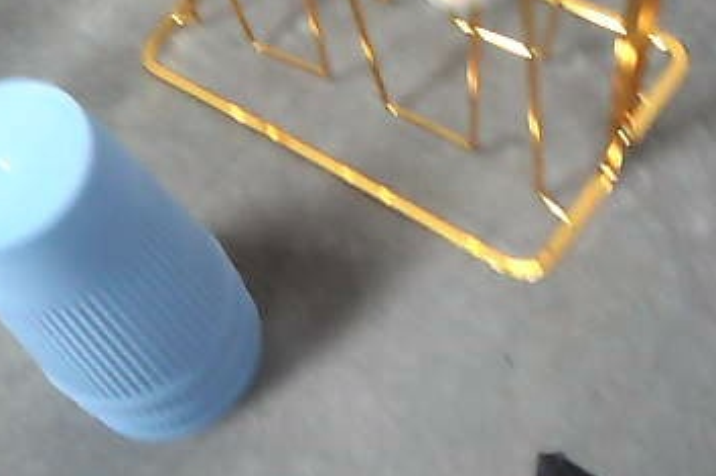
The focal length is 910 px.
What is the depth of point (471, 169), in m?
0.392
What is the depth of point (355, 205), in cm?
39.8
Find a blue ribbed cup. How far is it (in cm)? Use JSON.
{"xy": [122, 296], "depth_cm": 29.2}
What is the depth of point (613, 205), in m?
0.370
